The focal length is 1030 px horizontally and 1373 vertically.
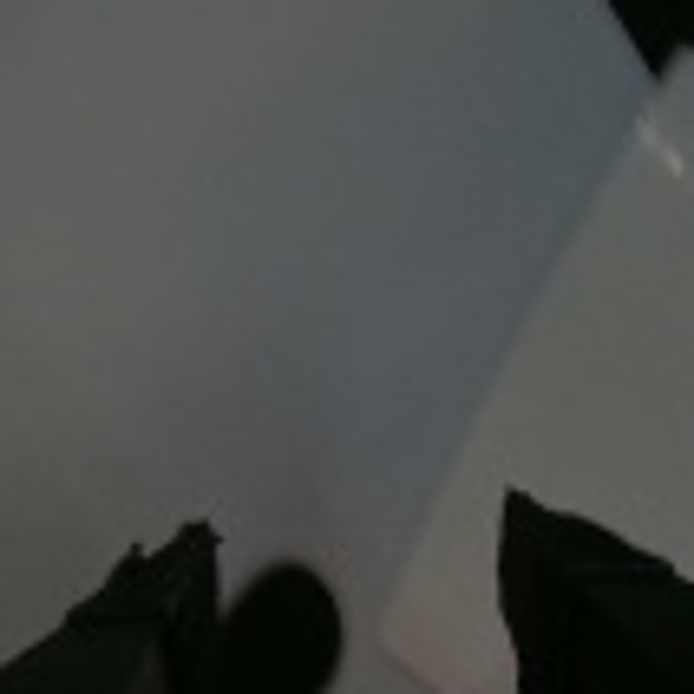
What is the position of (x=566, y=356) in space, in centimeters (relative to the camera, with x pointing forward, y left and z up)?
(19.1, -4.0, -0.2)

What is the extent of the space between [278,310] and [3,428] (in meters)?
0.052

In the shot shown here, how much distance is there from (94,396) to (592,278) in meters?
0.092

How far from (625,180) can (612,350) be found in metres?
0.024

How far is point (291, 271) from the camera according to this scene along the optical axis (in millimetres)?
188

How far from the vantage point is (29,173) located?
184mm

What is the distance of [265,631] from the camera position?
18.5 centimetres

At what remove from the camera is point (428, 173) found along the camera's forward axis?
7.51 inches

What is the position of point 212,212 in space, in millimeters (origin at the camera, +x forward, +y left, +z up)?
(187, 24, 18)

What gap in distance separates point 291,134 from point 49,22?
4.6 cm

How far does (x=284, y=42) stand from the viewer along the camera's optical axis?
0.621 feet

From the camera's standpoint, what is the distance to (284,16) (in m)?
0.189

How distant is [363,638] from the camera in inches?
7.36

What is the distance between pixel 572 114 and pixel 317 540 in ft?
0.247

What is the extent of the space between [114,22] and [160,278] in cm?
3.5

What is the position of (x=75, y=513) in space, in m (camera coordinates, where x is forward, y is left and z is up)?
(0.183, 0.049, -0.023)

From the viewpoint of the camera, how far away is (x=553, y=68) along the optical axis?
194mm

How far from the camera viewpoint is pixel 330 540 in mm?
187
